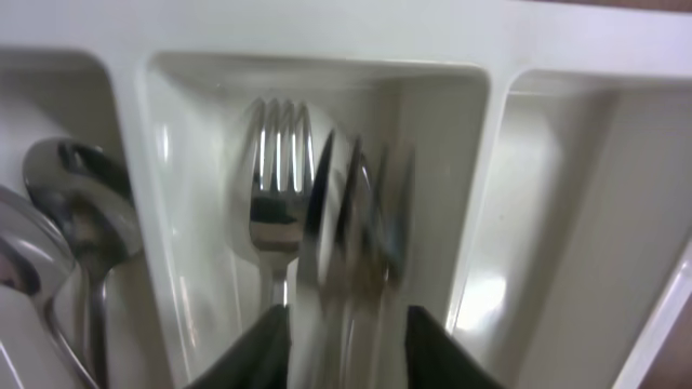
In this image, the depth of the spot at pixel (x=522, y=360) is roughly 22.5 cm.
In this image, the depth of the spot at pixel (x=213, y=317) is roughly 16.2 cm.
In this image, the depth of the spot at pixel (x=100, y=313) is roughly 15.4 cm.
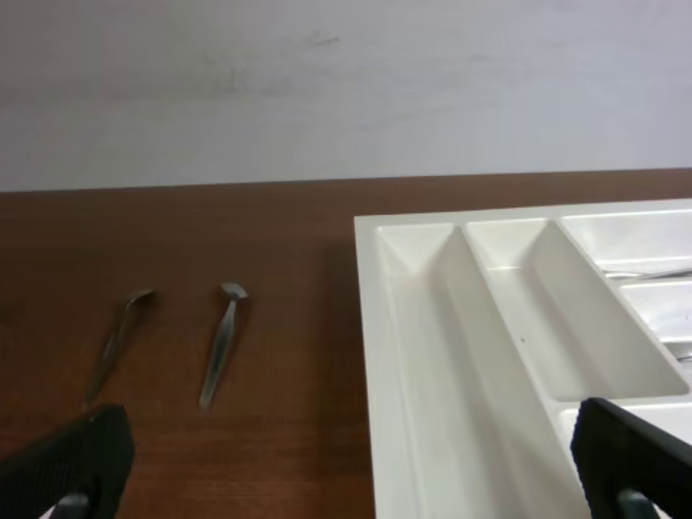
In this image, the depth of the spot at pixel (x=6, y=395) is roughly 33.1 cm.
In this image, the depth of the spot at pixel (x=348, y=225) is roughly 51.3 cm.
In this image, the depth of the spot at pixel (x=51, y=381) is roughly 34.1 cm.
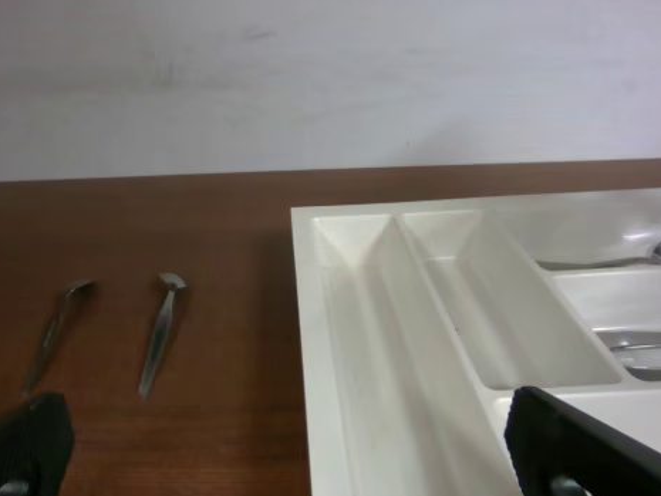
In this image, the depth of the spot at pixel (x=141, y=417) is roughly 28.7 cm.
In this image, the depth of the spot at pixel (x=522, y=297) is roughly 35.5 cm.
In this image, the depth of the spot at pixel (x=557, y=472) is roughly 8.3 cm.
